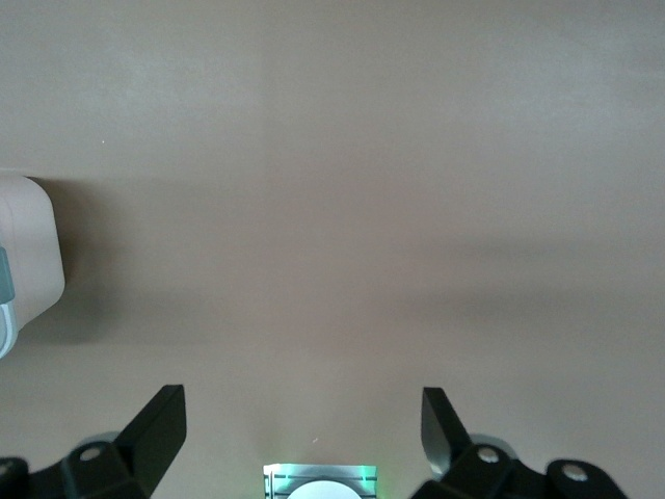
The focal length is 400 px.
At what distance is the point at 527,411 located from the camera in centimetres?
65.8

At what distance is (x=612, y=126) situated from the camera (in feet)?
1.77

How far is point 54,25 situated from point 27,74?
0.244 ft

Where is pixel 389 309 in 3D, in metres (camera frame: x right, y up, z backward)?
(0.082, -0.088, -0.613)

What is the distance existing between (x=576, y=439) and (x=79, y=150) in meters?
0.90

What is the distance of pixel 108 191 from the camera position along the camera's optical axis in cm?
56.8

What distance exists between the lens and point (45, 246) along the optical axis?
1.777ft

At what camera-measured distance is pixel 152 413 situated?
0.13 meters

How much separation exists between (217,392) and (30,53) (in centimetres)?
54.6

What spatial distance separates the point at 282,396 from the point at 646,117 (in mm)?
666

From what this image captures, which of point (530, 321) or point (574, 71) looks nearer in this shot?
point (574, 71)

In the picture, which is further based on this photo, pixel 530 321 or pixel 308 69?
pixel 530 321

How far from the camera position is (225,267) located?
0.60 m

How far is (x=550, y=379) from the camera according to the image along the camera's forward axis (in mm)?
643

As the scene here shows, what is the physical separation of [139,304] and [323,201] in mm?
325

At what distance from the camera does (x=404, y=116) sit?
0.54 metres

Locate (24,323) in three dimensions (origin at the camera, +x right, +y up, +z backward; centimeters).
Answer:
(-39.5, -9.2, -50.6)

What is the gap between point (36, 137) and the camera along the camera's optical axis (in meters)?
0.55

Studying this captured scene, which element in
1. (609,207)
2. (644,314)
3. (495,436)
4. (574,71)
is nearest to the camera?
(574,71)

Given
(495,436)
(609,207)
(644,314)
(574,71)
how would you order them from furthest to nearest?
1. (495,436)
2. (644,314)
3. (609,207)
4. (574,71)

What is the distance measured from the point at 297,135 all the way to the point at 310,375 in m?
0.37

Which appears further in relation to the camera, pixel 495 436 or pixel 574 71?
pixel 495 436

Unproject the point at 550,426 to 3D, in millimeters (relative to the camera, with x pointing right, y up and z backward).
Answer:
(359, -293, -665)
